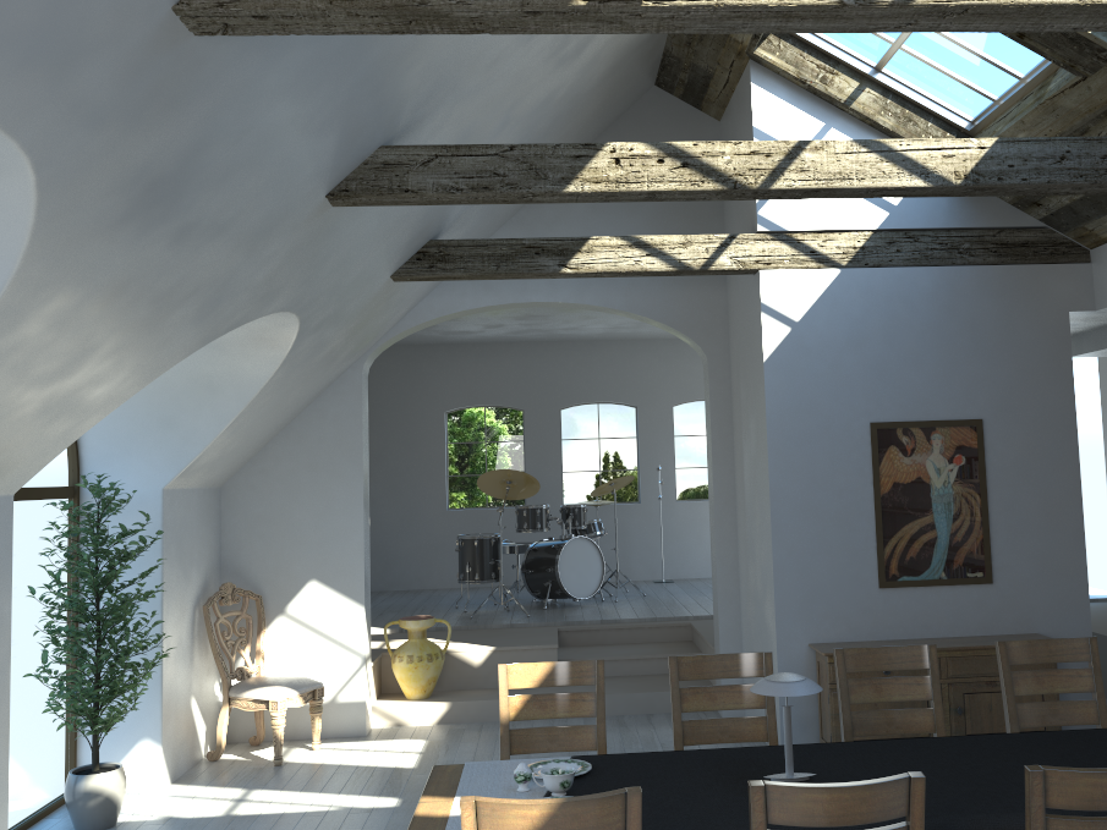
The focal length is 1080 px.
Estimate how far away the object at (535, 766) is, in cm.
393.4
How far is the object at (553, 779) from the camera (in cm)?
366.5
